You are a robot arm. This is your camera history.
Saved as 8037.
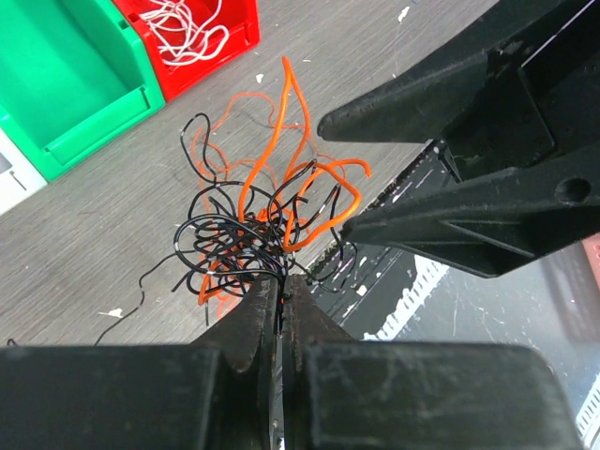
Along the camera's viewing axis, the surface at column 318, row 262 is 17.9 inches out.
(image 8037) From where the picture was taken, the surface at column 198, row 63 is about 14.4 inches away.
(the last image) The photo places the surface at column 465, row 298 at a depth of 21.3 inches.
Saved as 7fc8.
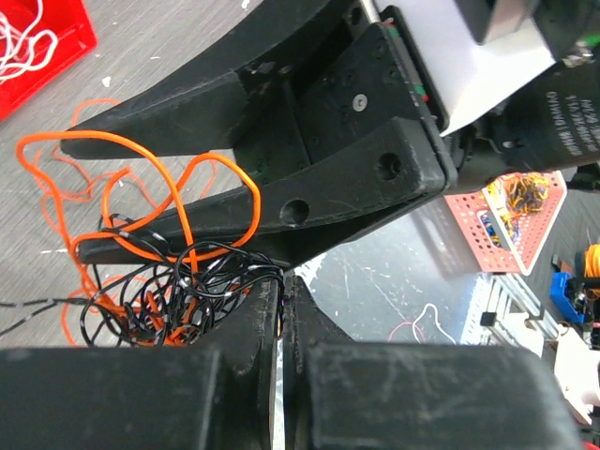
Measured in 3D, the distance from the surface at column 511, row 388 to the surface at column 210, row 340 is 2.4 inches.
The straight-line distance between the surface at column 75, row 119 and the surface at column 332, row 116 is 13.2 inches.
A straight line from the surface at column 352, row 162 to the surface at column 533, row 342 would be 36.3 inches long.
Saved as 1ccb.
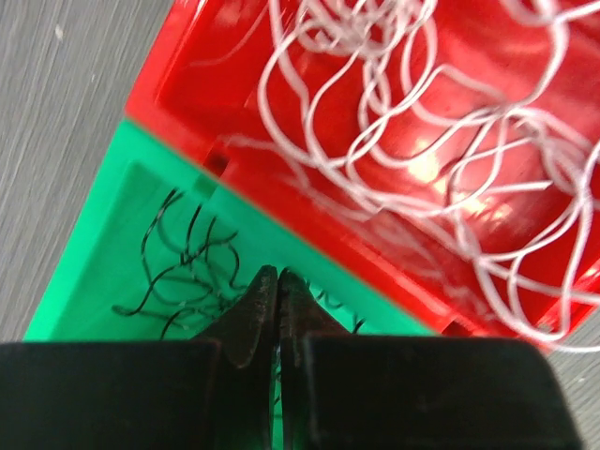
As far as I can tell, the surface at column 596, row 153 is 6.0 inches from the camera.
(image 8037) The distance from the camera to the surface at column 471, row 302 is 21.5 inches.
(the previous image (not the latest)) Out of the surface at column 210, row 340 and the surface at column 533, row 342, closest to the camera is the surface at column 210, row 340.
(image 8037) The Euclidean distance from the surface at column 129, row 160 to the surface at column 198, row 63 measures 4.4 inches.
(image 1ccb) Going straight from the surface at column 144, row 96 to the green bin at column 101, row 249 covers 2.4 inches.
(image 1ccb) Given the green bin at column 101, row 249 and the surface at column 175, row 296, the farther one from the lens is the surface at column 175, row 296.
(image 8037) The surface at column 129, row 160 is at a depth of 14.7 inches.
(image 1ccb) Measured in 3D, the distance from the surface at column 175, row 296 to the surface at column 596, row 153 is 7.8 inches.
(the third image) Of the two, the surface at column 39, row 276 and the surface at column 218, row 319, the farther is the surface at column 39, row 276.
